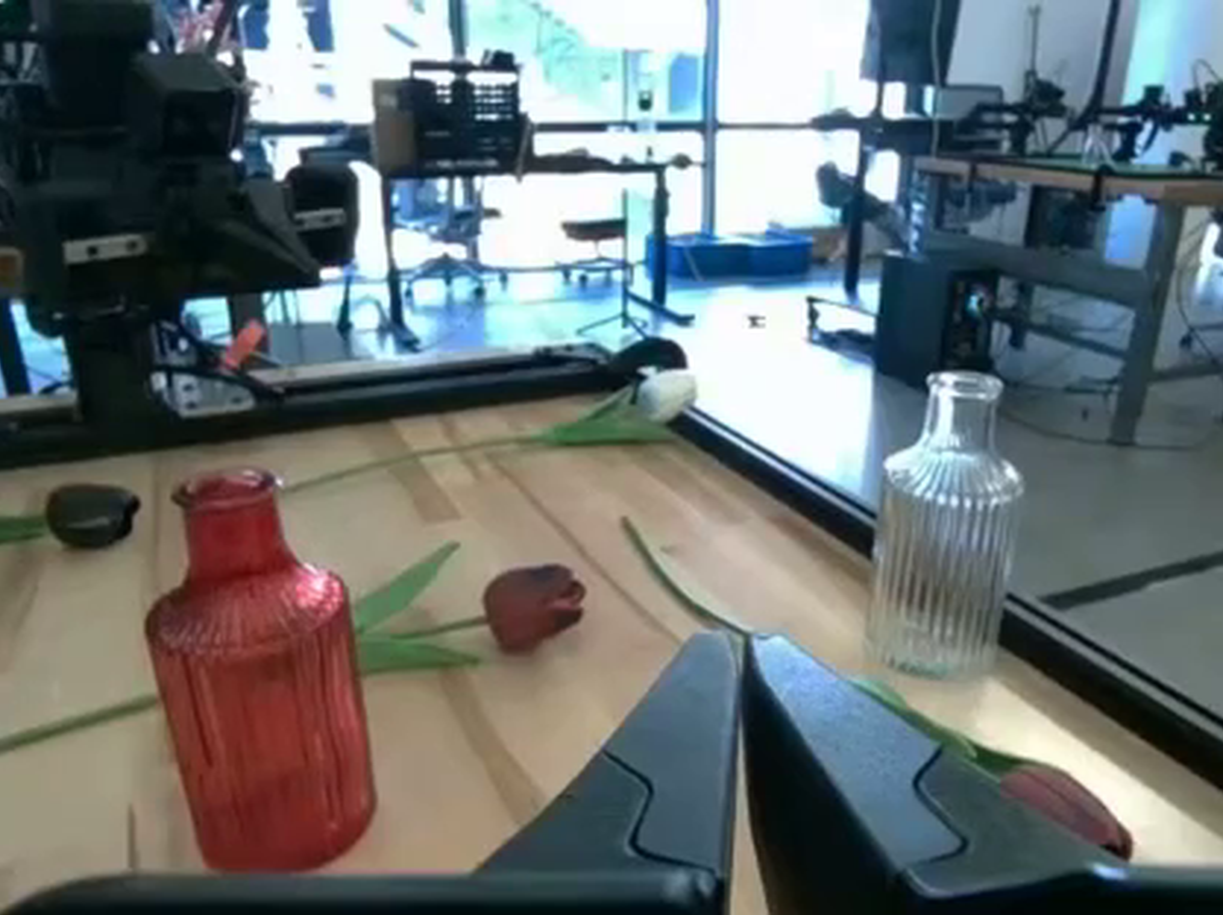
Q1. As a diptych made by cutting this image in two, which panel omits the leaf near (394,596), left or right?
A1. right

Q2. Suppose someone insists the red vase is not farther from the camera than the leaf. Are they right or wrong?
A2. right

